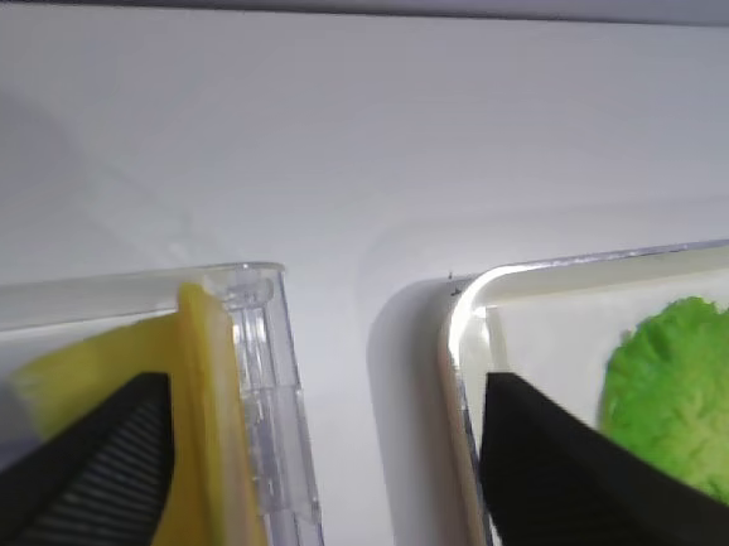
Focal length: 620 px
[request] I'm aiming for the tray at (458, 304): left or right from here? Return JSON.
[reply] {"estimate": "right"}
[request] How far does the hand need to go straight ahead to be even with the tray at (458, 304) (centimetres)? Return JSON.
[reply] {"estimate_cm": 8.9}
